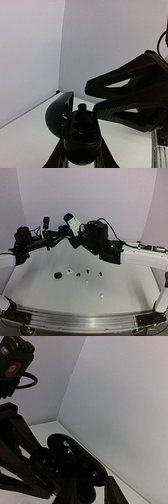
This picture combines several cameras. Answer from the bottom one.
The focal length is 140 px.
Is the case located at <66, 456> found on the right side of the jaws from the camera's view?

no

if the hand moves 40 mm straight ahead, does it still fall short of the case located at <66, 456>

no

